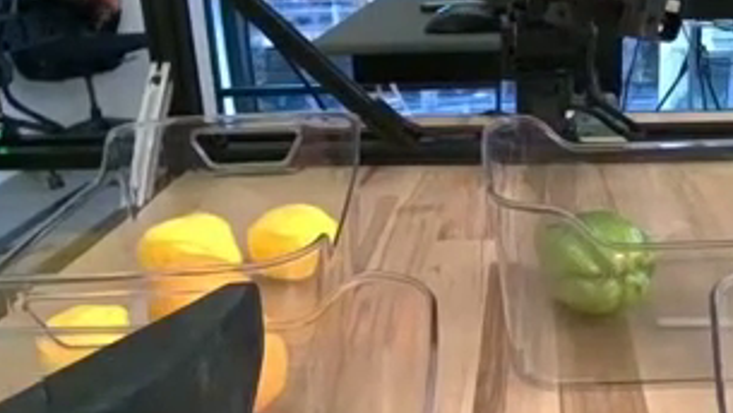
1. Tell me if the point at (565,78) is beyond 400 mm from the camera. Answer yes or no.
Yes
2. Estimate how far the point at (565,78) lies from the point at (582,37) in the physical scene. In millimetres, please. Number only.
48
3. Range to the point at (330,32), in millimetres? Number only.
1208
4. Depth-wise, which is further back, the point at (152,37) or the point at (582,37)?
point at (152,37)
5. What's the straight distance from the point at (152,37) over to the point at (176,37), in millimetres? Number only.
25
